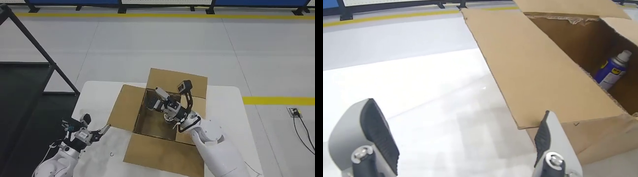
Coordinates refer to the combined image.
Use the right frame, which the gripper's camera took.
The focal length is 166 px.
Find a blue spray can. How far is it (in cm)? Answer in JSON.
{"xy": [612, 68], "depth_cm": 33.0}
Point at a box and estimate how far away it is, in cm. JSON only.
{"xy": [546, 72], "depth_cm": 18.9}
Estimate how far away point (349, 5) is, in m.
1.817
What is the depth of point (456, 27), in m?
1.980
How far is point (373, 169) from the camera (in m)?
0.072
